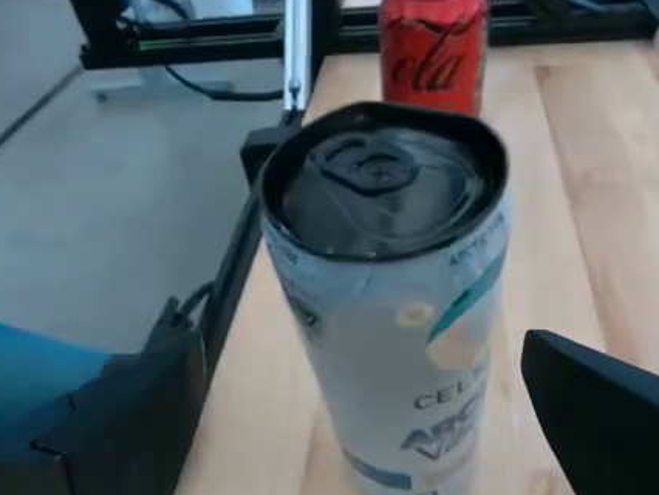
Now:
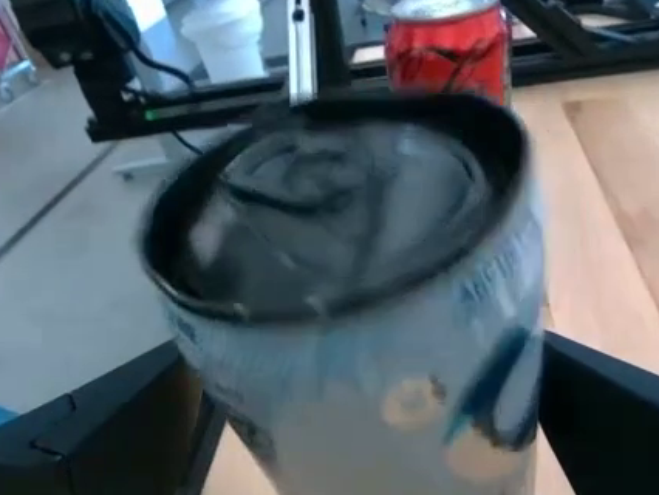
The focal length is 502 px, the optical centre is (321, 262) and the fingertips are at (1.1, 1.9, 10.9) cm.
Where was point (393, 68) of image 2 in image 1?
[385, 32]
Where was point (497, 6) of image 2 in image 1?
out of view
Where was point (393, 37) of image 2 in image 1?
[387, 4]
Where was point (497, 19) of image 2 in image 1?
out of view
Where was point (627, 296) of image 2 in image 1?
[561, 243]
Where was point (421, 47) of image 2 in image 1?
[410, 17]
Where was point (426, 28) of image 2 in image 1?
[415, 0]
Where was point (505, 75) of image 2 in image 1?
[480, 47]
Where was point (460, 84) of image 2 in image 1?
[441, 53]
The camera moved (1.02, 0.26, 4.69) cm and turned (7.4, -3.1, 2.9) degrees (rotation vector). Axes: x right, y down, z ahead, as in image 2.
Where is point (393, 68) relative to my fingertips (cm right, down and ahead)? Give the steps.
Match in image 1: (385, 32)
Lens distortion: small
Corrected for the turn = (385, 32) rotated by (-7.4, 3.1, -2.9) degrees = (399, 102)
Disparity in y = 102 - 68 = 34 px
Pixels from centre = 102 - 262 = -160 px
Depth = (focal length * move down - pixels from centre * move ahead) / disparity = (502 * 0.26 - (-160) * 4.69) / 34 = (130.52 - (-750.4)) / 34 = 880.92 / 34 = 25.9 cm
Right of the camera = (x - centre x) * depth / focal length = (393 - 321) * 25.9 / 502 = 3.7 cm
Down from the camera = (y - centre y) * depth / focal length = (68 - 262) * 25.9 / 502 = -10.0 cm
From the fingertips = (right, down, depth) - fingertips = (3.7, -10.0, 25.9) - (1.1, 1.9, 10.9) = (2.6, -11.9, 15.0) cm
Between the fingers? no
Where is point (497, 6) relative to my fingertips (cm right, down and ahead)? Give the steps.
Match in image 1: out of view, so can't triangulate
Depth by eye ≈ 24.4 cm
Right of the camera ≈ 8.6 cm
Down from the camera ≈ -12.6 cm
From the fingertips = (right, down, depth) - fingertips = (8.6, -12.6, 24.4) - (1.1, 1.9, 10.9) = (7.5, -14.5, 13.5) cm
Between the fingers? no
